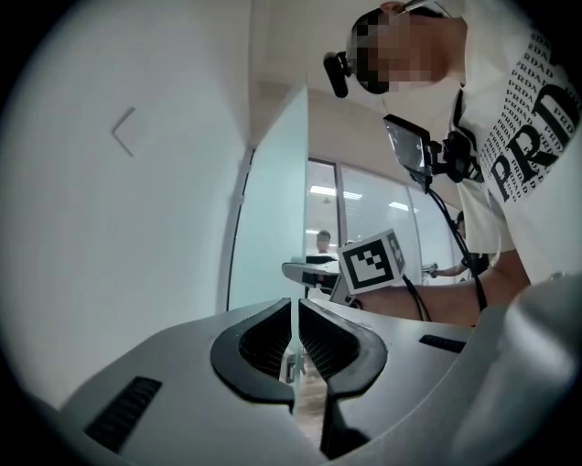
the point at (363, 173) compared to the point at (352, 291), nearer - The point at (352, 291).
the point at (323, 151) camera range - 145 cm.
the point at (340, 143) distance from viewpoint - 148 cm.
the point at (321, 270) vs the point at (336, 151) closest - The point at (321, 270).
